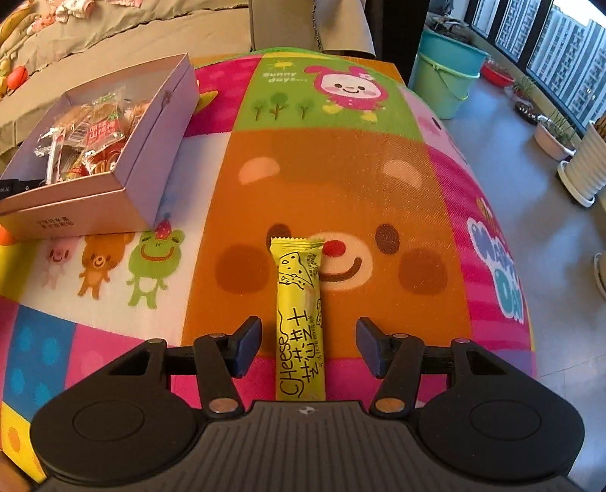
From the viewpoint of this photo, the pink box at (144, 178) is 18.6 centimeters away.
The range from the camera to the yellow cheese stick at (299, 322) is 15.6 centimeters.
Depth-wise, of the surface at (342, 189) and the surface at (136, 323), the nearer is the surface at (136, 323).
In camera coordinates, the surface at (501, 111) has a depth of 142.8 centimeters.
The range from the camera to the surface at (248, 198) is 21.9 centimeters.
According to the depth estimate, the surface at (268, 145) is 24.7 centimeters from the camera.
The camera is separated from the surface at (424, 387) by 14.4 centimeters.
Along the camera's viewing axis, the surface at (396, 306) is 17.7 centimeters out.
